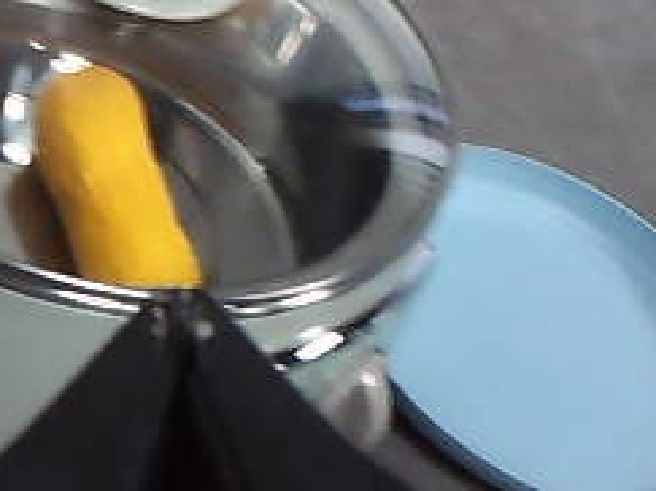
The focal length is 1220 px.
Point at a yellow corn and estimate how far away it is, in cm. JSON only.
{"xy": [114, 184], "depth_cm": 42.0}
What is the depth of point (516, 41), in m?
0.74
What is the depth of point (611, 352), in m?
0.54
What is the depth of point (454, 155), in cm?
40.5
